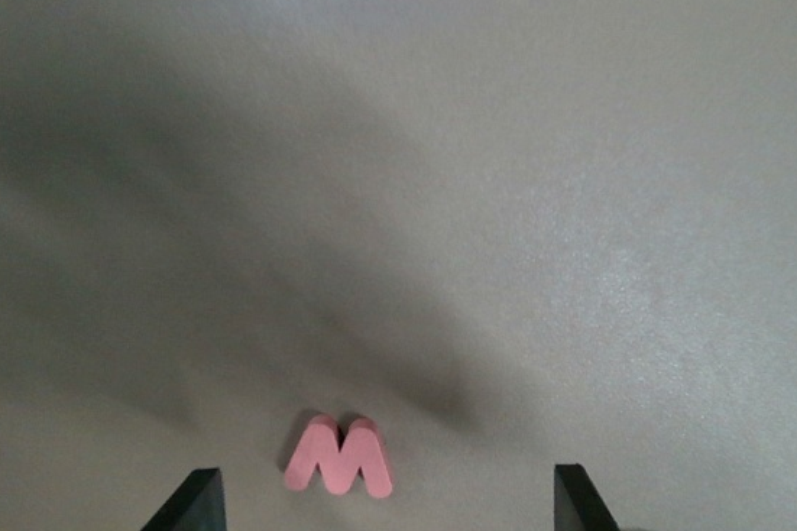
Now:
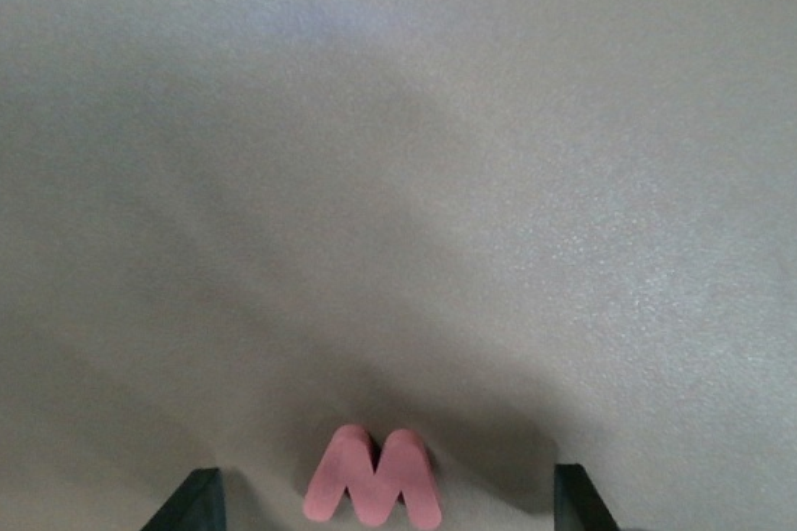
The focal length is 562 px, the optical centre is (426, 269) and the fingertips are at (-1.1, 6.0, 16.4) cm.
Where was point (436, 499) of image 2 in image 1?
[388, 474]
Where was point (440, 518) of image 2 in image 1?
[391, 489]
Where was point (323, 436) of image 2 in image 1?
[299, 423]
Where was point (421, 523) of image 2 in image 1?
[376, 492]
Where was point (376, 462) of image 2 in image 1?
[341, 444]
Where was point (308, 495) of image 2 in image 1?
[287, 470]
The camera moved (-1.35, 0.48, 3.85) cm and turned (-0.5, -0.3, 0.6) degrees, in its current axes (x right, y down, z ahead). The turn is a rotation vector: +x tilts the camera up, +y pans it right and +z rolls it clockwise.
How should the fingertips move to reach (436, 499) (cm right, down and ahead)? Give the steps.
Match in image 1: (388, 474)
Lens distortion: small
Corrected for the turn = (388, 474) rotated by (0.5, 0.3, -0.6) degrees = (393, 469)
Shift in x = 393 - 436 = -43 px
Pixels from centre = 393 - 426 = -33 px
Depth = (focal length · move right - pixels from centre · move ahead) / shift = (562 · (-1.35) - (-33) · 3.85) / (-43) = (-758.7 - (-127.05)) / (-43) = -631.65 / (-43) = 14.7 cm
Right of the camera = (x - centre x) · depth / focal length = (436 - 426) · 14.7 / 562 = 0.3 cm
Down from the camera = (y - centre y) · depth / focal length = (499 - 269) · 14.7 / 562 = 6.0 cm
From the fingertips = (right, down, depth) - fingertips = (0.3, 6.0, 14.7) - (-1.1, 6.0, 16.4) = (1.4, 0.0, -1.7) cm
Is that point where the fingertips would close? yes
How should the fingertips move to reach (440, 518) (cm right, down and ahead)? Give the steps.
Match in image 1: (391, 489)
Lens distortion: small
Corrected for the turn = (391, 489) rotated by (0.5, 0.3, -0.6) degrees = (396, 484)
Shift in x = 396 - 440 = -44 px
Pixels from centre = 396 - 426 = -30 px
Depth = (focal length · move right - pixels from centre · move ahead) / shift = (562 · (-1.35) - (-30) · 3.85) / (-44) = (-758.7 - (-115.5)) / (-44) = -643.2 / (-44) = 14.6 cm
Right of the camera = (x - centre x) · depth / focal length = (440 - 426) · 14.6 / 562 = 0.4 cm
Down from the camera = (y - centre y) · depth / focal length = (518 - 269) · 14.6 / 562 = 6.5 cm
From the fingertips = (right, down, depth) - fingertips = (0.4, 6.5, 14.6) - (-1.1, 6.0, 16.4) = (1.5, 0.5, -1.8) cm
Is that point where the fingertips would close? yes
